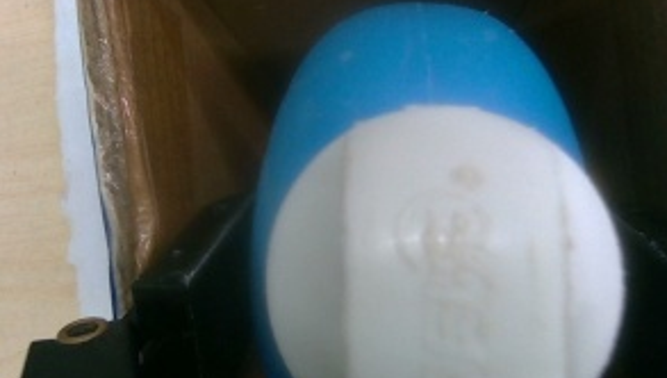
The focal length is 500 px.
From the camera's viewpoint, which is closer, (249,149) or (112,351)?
(112,351)

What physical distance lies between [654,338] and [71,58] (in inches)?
11.66

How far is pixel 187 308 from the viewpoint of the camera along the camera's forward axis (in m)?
0.066

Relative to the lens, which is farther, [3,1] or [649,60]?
[3,1]

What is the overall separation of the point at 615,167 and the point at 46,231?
0.923 ft

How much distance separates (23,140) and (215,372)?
0.891ft

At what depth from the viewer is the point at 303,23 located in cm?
14.0

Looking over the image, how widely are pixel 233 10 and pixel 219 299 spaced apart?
0.270 feet

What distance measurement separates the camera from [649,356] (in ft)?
0.229

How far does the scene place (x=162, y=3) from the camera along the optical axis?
10.1cm

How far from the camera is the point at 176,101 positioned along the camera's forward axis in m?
0.100

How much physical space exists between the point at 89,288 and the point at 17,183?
74 mm

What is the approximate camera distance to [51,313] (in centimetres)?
27.6

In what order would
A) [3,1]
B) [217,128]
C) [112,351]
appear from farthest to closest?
[3,1] → [217,128] → [112,351]

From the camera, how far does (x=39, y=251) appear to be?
0.280 meters

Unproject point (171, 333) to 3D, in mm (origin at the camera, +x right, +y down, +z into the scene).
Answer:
(-21, 19, 67)

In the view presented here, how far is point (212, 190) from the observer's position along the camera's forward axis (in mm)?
98

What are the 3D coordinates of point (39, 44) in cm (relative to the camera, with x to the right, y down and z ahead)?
(-16.4, -8.1, 29.2)

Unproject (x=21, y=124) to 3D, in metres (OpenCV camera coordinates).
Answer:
(-0.173, -0.036, 0.290)

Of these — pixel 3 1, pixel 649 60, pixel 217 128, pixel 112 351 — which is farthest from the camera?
pixel 3 1

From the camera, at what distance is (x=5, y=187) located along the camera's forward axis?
0.945ft

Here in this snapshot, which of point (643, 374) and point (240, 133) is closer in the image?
point (643, 374)

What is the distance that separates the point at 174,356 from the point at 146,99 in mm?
45
